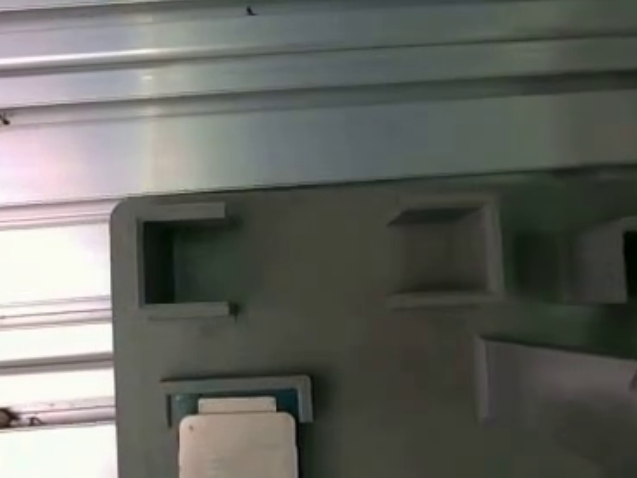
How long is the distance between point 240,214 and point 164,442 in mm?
93

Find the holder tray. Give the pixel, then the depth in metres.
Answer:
(428,368), 0.269 metres

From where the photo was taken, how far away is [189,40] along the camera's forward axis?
0.918 ft

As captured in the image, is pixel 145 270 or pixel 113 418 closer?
pixel 145 270

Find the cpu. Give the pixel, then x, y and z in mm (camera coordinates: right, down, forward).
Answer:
(235, 463), at (-30, 82, 245)

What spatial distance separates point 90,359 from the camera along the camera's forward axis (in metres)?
0.265

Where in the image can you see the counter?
(258, 75)

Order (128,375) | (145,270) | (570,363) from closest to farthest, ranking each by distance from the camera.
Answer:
(570,363) < (145,270) < (128,375)

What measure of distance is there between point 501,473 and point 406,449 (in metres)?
0.039

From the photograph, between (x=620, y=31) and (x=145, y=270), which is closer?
(x=145, y=270)

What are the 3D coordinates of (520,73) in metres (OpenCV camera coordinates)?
(0.083, -0.068, 0.290)

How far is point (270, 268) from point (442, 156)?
0.275 feet

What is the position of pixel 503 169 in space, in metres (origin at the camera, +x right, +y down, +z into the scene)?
(0.075, -0.028, 0.284)

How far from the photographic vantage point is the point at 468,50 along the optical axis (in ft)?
0.947

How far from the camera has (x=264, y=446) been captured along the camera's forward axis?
0.247m

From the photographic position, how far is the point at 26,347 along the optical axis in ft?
0.866

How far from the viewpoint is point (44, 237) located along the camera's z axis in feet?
0.876

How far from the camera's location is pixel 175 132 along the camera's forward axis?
27.5 cm

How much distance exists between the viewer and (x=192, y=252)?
26.6 cm

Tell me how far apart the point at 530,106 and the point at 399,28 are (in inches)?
2.47
